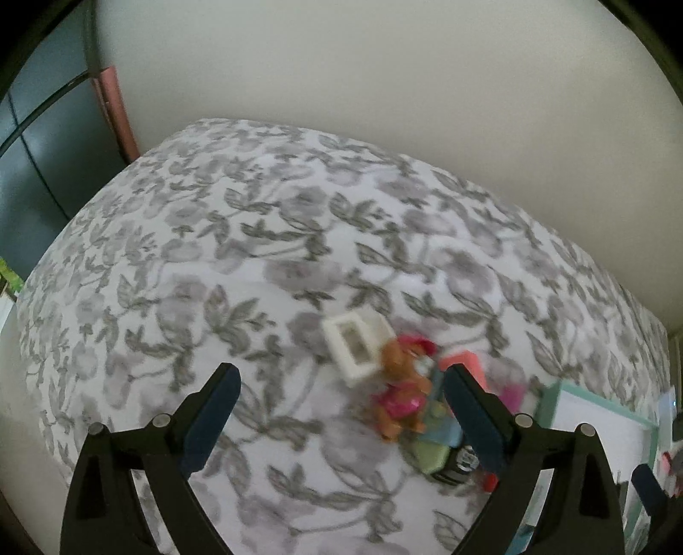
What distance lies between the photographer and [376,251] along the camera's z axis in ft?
0.906

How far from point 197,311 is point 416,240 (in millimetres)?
245

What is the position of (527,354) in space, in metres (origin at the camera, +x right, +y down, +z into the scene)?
(0.190, 0.062, 0.212)

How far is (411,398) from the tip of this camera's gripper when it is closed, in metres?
0.070

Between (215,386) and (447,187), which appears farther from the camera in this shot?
(447,187)

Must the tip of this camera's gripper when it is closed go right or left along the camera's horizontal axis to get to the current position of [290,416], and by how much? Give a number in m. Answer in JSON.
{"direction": "left", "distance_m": 0.040}

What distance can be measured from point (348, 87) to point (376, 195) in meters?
0.244

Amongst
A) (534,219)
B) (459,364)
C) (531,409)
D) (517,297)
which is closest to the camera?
(459,364)

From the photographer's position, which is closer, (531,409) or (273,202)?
(531,409)

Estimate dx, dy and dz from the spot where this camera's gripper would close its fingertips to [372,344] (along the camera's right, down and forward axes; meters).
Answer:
(0.025, 0.005, 0.068)

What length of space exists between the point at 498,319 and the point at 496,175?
0.874 ft

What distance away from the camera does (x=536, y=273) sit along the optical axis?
264mm

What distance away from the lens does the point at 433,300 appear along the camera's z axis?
0.245 metres

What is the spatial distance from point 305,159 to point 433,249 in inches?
9.79

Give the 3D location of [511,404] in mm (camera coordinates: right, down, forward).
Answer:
(149, 97, 178)

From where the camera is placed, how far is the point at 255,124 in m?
0.470

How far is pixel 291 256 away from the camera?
272 millimetres

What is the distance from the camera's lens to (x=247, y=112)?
492 millimetres

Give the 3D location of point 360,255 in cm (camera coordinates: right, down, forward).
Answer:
(2.1, -4.0, 27.3)

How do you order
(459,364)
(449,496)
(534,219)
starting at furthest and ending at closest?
1. (534,219)
2. (449,496)
3. (459,364)

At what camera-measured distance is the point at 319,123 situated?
0.443 m

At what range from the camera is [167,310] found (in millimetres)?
234

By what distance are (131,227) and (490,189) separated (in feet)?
1.935

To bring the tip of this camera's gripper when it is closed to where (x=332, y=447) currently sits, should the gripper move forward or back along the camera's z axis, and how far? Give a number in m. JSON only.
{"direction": "forward", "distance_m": 0.047}

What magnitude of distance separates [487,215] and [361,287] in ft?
0.728

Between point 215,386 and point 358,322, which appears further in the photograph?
point 358,322

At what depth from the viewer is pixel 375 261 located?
268mm
